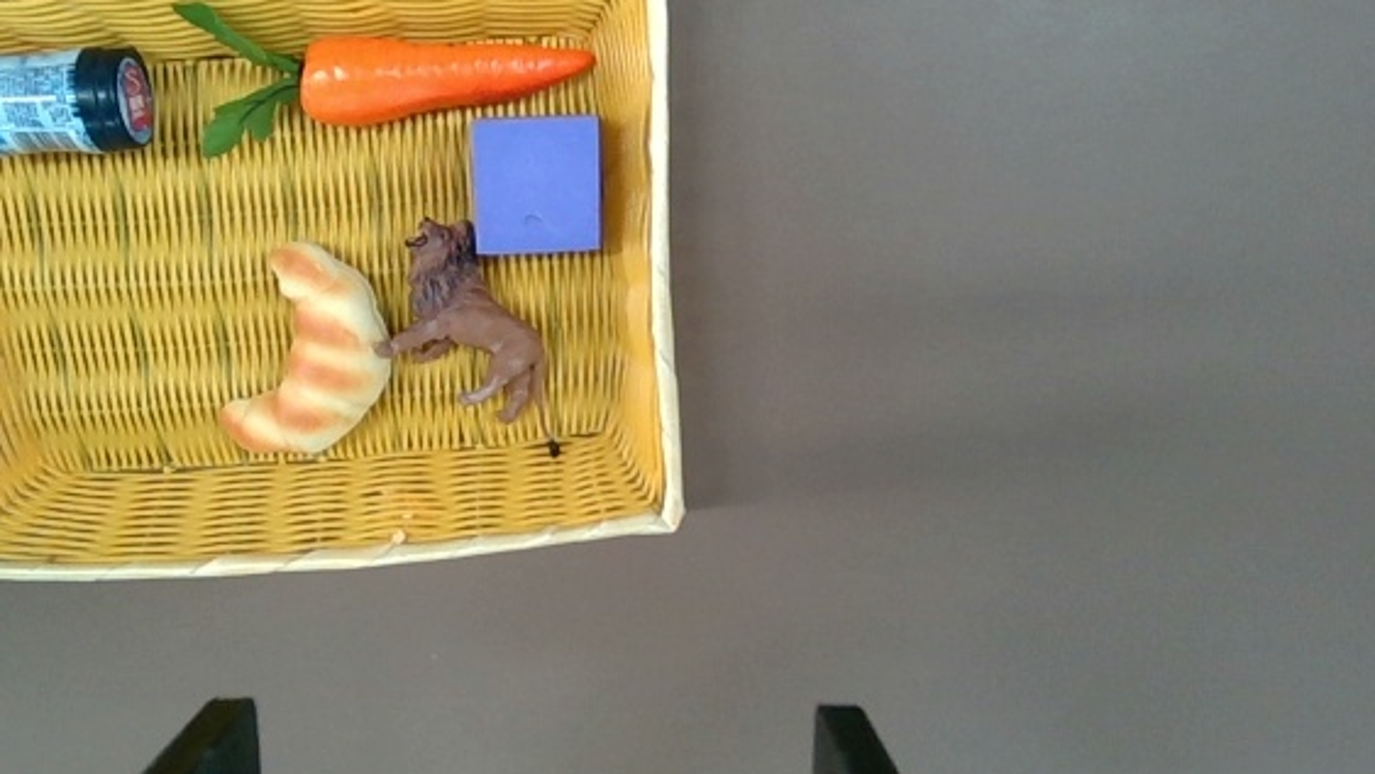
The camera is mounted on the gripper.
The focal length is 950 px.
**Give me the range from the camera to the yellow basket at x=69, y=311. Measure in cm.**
~50.6 centimetres

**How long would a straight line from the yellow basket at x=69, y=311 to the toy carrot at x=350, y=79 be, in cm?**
~20.7 centimetres

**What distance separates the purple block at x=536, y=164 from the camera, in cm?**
~44.1 centimetres

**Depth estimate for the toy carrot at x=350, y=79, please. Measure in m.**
~0.450 metres

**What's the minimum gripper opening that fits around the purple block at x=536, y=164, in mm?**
~60 millimetres

